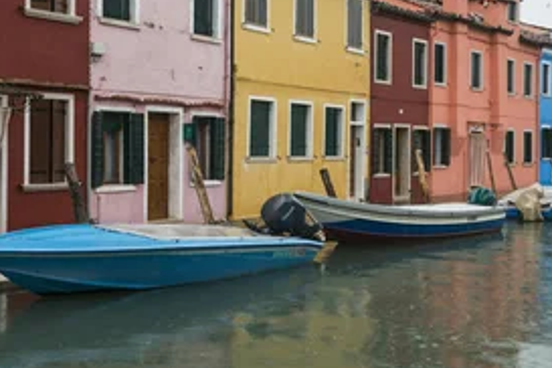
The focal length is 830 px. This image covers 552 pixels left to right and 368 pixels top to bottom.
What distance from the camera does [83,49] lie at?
49.9ft

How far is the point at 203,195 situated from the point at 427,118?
13.2 metres

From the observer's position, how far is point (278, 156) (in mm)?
20839

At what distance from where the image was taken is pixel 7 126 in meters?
13.9

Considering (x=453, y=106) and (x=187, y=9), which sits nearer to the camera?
(x=187, y=9)

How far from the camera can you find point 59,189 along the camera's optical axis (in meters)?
14.9

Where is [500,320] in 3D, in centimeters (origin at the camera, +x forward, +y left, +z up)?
(1146, -306, -185)

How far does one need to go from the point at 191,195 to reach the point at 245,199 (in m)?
2.01

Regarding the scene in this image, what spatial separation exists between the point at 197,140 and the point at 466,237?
764 cm

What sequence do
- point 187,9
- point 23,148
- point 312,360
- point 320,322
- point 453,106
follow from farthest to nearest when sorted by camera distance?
point 453,106 → point 187,9 → point 23,148 → point 320,322 → point 312,360

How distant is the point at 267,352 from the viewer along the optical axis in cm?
931

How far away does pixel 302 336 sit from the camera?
1015 centimetres

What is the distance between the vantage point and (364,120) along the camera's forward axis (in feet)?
81.4

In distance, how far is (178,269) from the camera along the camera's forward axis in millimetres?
12821

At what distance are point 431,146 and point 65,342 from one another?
20.8 metres

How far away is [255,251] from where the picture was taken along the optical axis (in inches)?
556

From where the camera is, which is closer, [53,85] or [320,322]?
[320,322]

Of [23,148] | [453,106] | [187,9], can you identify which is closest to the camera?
[23,148]

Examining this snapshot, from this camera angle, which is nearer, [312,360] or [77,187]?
[312,360]

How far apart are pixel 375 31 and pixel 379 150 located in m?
3.70

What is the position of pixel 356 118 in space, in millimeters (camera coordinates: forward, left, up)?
(24621, -2404, 1966)

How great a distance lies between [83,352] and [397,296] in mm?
5723

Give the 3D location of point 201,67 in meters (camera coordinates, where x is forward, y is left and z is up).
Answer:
(18.13, 1.65, 2.57)
